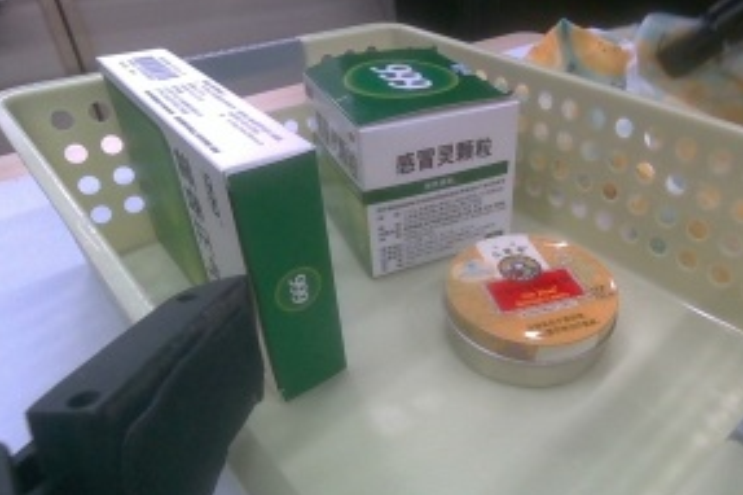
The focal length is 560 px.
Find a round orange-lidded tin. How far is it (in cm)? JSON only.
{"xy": [532, 307], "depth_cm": 21.7}
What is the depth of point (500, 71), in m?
0.290
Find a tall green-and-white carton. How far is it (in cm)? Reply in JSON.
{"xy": [231, 211], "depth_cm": 16.1}
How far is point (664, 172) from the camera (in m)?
0.241
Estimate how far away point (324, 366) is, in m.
0.210
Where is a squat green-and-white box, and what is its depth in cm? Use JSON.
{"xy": [420, 156], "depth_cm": 24.0}
